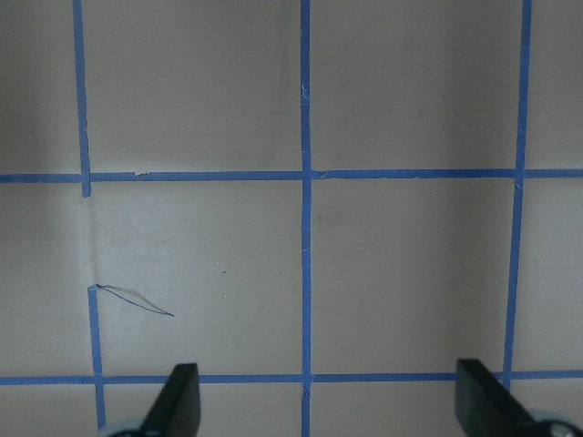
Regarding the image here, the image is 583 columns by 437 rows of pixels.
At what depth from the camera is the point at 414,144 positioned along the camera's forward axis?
470 mm

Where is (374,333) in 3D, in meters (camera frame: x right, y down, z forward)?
(0.095, 0.135, 0.497)

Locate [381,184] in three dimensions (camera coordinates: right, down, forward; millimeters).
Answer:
(98, -38, 475)

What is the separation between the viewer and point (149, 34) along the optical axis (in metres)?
0.454

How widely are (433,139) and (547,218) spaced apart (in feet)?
0.524

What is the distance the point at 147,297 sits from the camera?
49.0 centimetres

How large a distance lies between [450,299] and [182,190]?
13.06 inches

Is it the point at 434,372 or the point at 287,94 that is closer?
the point at 287,94

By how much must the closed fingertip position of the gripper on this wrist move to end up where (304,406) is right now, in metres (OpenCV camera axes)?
(0.002, 0.168, 0.347)

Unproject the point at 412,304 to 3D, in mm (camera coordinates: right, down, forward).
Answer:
(138, 100, 493)

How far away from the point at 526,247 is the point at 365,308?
19.6cm

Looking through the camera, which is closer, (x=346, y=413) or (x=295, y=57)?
(x=295, y=57)

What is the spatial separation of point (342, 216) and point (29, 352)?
0.402 metres

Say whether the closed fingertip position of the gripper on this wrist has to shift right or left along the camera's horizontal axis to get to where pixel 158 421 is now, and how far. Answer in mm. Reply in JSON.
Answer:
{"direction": "left", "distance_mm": 47}

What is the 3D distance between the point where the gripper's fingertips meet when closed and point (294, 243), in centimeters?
32.4

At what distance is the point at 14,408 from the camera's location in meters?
0.506

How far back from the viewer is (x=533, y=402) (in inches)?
20.01

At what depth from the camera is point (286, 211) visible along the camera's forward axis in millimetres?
479

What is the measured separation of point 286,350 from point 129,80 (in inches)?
13.82

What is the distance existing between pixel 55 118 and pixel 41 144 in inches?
1.28

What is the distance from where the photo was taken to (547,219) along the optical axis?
1.578ft

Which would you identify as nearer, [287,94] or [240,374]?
[287,94]

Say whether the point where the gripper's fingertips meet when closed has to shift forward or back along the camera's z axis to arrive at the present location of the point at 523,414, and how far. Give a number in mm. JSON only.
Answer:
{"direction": "back", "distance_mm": 49}

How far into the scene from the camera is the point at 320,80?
461 millimetres

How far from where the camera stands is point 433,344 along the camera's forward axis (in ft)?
1.637
